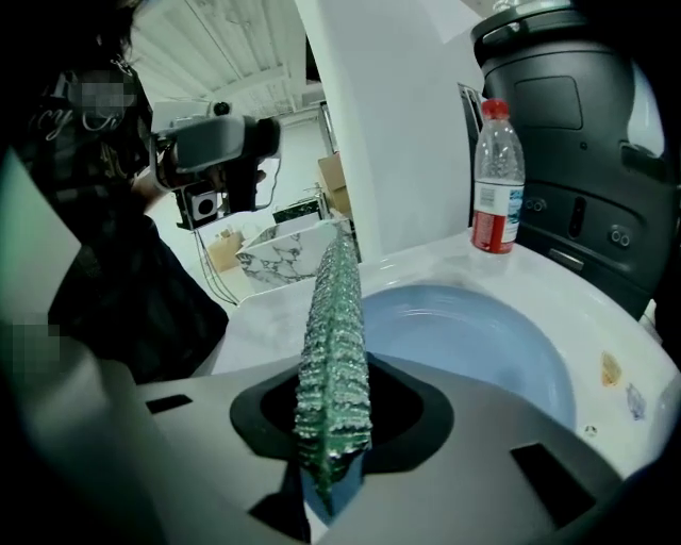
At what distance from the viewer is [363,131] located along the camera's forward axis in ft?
0.691

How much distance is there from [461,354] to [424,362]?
0.138 feet

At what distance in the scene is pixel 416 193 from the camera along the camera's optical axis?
10.91 inches

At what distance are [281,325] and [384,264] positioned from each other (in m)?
0.188

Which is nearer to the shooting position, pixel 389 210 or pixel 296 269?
pixel 389 210

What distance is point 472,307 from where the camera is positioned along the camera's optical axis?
0.529 ft

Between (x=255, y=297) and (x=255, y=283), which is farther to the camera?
(x=255, y=283)

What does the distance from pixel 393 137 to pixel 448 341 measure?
0.318 meters

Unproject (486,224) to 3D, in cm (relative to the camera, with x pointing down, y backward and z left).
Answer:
(-6.5, -16.4, -18.7)

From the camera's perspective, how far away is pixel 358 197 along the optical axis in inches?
14.91

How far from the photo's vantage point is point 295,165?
302.8 cm

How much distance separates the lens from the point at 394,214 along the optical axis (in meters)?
0.291

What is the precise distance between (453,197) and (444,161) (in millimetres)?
82

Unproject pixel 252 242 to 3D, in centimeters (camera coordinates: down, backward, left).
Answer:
(-14.8, -68.2, 42.0)

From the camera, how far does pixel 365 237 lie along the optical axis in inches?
17.17

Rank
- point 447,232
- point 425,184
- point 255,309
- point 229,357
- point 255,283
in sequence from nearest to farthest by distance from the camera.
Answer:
point 229,357 → point 255,309 → point 425,184 → point 447,232 → point 255,283

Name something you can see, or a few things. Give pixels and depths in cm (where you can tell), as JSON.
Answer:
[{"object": "plate", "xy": [479, 341], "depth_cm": 13.8}, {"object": "scrubber", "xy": [335, 341]}, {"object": "red-capped water bottle", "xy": [497, 181]}]

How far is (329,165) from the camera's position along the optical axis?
114.6cm
